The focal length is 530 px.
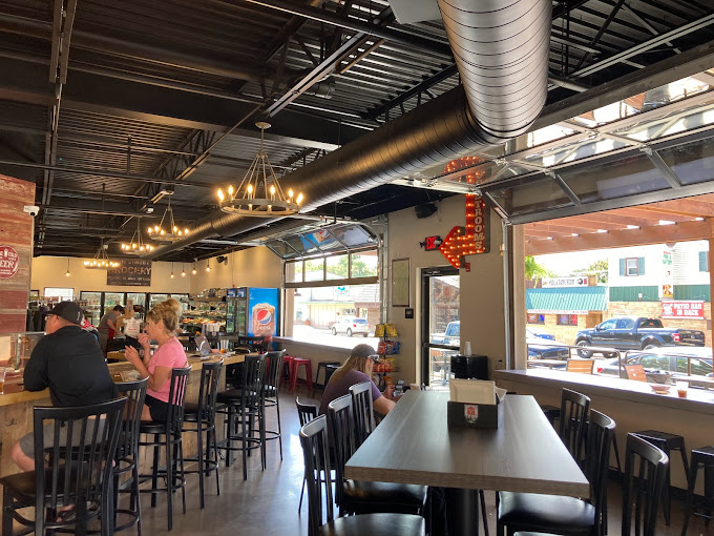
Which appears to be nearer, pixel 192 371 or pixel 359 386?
pixel 359 386

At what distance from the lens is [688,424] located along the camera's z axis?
490cm

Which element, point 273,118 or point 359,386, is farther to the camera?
point 273,118

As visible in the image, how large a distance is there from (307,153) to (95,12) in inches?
147

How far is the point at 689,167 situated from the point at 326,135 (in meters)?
3.54

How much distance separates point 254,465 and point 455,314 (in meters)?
3.82

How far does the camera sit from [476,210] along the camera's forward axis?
24.1 feet

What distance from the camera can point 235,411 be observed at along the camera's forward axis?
565 centimetres

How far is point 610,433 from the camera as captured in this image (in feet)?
8.57

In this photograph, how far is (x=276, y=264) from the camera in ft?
45.5

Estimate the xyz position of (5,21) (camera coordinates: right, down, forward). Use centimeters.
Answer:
(-268, -188, 405)

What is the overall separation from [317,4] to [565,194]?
3.67 meters

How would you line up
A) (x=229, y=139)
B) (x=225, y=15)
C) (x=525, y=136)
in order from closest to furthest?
(x=225, y=15)
(x=525, y=136)
(x=229, y=139)

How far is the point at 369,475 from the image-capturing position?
2205 mm

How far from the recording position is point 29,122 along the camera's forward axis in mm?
5969

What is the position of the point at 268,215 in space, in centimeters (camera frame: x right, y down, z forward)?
(-98, -57, 587)

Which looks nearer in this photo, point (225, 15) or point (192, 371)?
point (225, 15)

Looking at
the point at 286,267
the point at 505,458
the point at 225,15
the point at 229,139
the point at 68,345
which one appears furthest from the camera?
the point at 286,267

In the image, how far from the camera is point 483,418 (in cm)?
292

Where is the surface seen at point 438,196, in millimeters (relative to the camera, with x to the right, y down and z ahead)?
(1220, -1078, 7965)

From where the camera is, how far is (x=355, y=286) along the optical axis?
1102cm

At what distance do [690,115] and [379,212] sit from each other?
18.5 feet

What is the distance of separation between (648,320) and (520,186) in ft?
10.3
